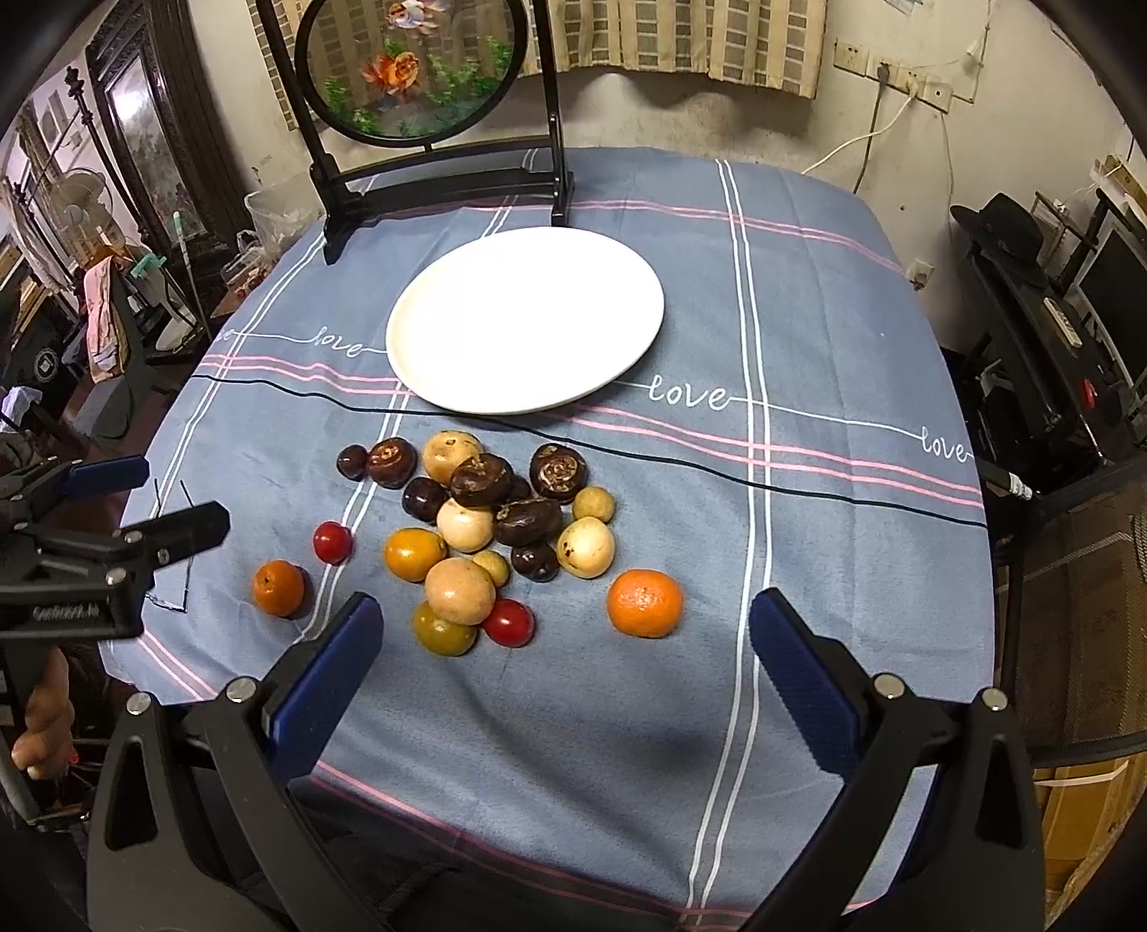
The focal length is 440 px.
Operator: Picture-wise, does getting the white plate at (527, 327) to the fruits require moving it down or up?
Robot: down
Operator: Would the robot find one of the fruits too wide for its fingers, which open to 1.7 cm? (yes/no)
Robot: yes
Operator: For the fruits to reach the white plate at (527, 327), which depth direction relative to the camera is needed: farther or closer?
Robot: farther
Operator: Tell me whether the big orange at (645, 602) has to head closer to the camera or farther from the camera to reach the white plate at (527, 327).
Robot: farther
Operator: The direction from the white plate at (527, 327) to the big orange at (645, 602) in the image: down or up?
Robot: down
